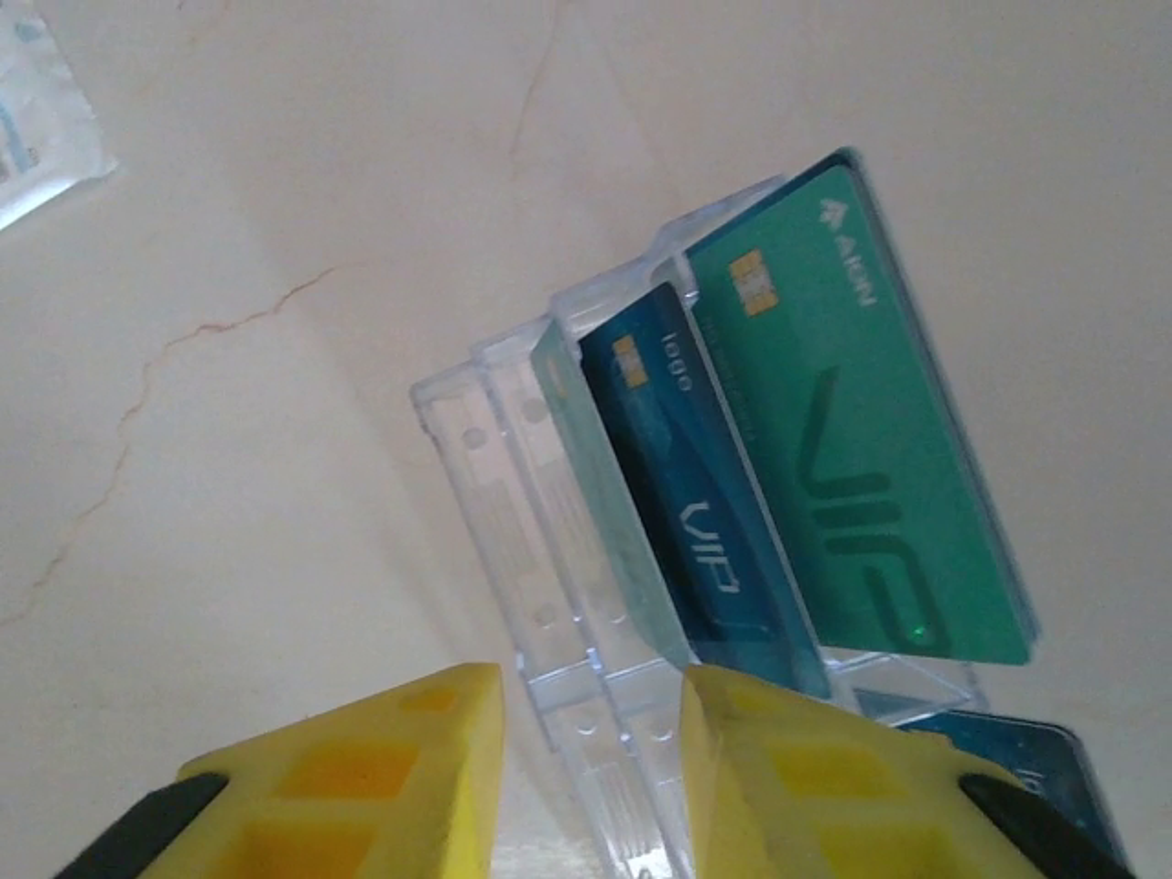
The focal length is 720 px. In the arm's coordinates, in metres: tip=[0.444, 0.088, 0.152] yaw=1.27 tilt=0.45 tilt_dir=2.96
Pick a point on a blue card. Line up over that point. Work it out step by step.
Blue card: at (682, 497)
Where the gripper would land: (614, 537)
Gap right in the image ~ 0.016 m
Gap up in the image ~ 0.021 m
Image right, in the arm's axes = (cos(yaw), sin(yaw)) = (cos(1.27), sin(1.27)) = (0.296, 0.955)
Image up, in the arm's axes = (-sin(yaw), cos(yaw)) = (-0.955, 0.296)
Move = gap right * image right + gap up * image up = 0.016 * (0.296, 0.955) + 0.021 * (-0.955, 0.296) = (-0.015, 0.021) m
Target = tip + move = (0.444, 0.088) + (-0.015, 0.021) = (0.429, 0.109) m
Distance to move = sqrt((-0.015)**2 + 0.021**2) = 0.026 m
Lined up before the move (within 0.02 m)? 0.026 >= 0.02, so no
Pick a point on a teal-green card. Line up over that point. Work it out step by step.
Teal-green card: at (861, 460)
Where the gripper would land: (614, 537)
Gap right in the image ~ 0.045 m
Gap up in the image ~ 0.030 m
Image right, in the arm's axes = (cos(yaw), sin(yaw)) = (cos(1.27), sin(1.27)) = (0.296, 0.955)
Image up, in the arm's axes = (-sin(yaw), cos(yaw)) = (-0.955, 0.296)
Move = gap right * image right + gap up * image up = 0.045 * (0.296, 0.955) + 0.030 * (-0.955, 0.296) = (-0.015, 0.052) m
Target = tip + move = (0.444, 0.088) + (-0.015, 0.052) = (0.429, 0.140) m
Distance to move = sqrt((-0.015)**2 + 0.052**2) = 0.054 m
Lined up before the move (within 0.02 m)? 0.054 >= 0.02, so no
